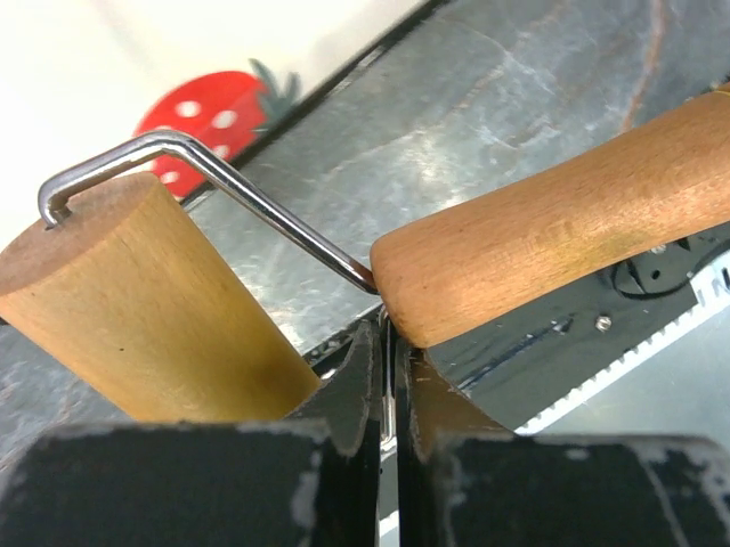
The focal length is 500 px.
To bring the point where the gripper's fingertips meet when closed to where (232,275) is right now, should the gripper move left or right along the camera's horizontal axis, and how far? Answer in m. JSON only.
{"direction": "left", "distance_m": 0.039}

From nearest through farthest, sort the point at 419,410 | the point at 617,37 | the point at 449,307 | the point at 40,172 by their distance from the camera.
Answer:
the point at 419,410 < the point at 449,307 < the point at 40,172 < the point at 617,37

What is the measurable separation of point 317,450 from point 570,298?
11.08 inches

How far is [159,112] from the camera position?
21.7cm

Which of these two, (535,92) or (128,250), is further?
(535,92)

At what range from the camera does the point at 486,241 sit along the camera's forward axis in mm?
102

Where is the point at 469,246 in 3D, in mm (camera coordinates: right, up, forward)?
(22, 6, 103)

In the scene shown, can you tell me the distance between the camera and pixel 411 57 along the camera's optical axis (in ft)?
0.75

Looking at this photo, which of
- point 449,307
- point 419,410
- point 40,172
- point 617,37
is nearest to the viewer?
point 419,410

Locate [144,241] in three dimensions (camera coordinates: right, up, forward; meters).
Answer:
(-0.043, 0.006, 0.100)

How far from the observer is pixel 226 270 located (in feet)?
0.39

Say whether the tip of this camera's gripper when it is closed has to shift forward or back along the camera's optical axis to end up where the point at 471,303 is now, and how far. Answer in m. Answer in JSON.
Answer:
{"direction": "back", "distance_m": 0.045}

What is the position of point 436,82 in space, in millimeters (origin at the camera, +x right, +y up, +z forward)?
(34, 91, 234)

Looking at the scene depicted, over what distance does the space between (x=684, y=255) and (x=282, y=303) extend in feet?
0.77

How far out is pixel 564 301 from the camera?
0.29 metres

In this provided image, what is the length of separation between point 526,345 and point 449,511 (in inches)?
10.98

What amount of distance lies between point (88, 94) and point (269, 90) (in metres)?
0.07

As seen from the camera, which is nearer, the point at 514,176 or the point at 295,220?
the point at 295,220

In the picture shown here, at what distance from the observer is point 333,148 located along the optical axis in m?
0.24

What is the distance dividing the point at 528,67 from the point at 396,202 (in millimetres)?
93

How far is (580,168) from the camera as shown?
0.339ft

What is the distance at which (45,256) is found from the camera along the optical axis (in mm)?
102

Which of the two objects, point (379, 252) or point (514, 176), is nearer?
point (379, 252)

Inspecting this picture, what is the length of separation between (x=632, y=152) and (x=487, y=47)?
155 mm

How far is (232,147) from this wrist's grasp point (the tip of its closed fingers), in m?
0.12

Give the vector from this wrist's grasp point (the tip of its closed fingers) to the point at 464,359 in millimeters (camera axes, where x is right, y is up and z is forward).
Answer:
(52, -32, 142)

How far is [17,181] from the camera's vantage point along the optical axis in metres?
0.22
